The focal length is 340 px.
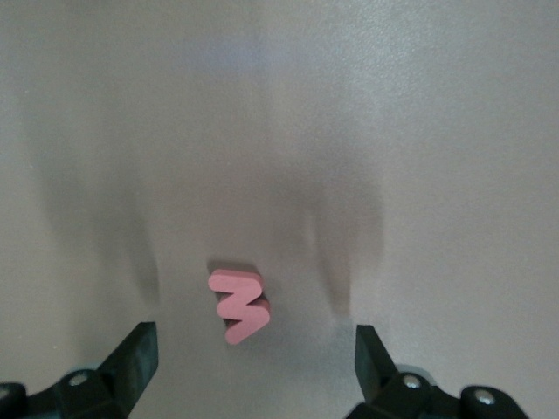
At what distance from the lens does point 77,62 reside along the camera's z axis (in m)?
0.153

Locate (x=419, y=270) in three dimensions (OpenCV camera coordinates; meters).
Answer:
(0.066, 0.028, 0.161)

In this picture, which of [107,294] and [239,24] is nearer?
[239,24]

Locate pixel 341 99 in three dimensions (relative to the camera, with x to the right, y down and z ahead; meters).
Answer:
(0.027, -0.050, 0.151)

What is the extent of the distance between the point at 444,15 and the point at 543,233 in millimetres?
109

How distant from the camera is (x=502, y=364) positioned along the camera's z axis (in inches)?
6.56

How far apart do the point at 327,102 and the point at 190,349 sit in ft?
0.455

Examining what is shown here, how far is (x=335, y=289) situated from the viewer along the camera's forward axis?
0.164m

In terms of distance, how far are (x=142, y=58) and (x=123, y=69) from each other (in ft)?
0.034

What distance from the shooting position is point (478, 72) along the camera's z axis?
0.147 meters

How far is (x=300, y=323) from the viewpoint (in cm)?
16.8

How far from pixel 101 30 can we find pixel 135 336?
13.4 centimetres

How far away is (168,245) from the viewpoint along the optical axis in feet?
0.539

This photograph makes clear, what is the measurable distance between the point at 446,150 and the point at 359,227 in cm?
5.2

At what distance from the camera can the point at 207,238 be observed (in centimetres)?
16.3

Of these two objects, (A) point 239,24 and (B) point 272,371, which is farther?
(B) point 272,371

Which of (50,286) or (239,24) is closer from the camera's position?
(239,24)

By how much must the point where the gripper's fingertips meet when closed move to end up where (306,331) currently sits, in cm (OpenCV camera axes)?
(2.3, 0.0, 0.4)

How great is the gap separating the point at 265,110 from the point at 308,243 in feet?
0.214

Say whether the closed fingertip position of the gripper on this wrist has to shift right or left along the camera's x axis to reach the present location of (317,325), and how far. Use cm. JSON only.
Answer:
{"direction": "right", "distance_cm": 2.9}

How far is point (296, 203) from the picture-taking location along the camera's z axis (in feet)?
0.521

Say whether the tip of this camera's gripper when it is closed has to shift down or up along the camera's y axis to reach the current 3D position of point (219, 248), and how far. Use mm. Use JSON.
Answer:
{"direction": "up", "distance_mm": 42}

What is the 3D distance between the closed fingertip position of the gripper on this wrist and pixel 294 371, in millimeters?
29

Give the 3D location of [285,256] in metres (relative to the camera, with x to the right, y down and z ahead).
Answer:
(0.002, 0.022, 0.163)

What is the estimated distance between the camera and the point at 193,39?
150mm
